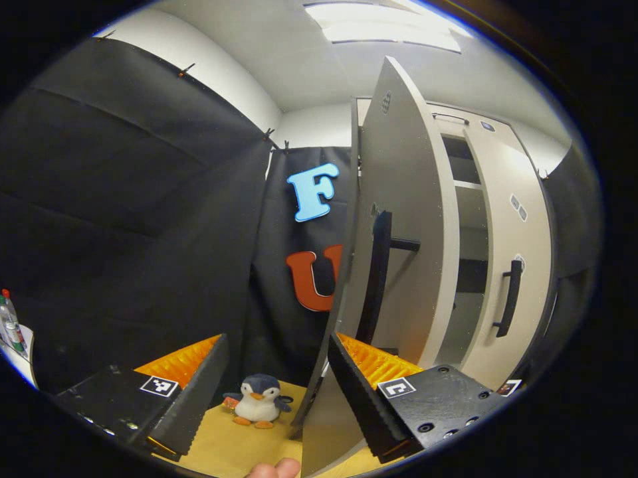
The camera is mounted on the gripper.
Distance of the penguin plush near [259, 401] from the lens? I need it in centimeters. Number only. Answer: 39.9
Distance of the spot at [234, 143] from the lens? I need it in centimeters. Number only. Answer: 89.7
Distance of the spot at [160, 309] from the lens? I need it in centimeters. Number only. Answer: 56.4
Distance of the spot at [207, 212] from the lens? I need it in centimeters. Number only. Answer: 78.3
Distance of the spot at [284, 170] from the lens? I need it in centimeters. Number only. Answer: 128.9
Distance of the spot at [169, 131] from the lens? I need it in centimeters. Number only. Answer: 50.6
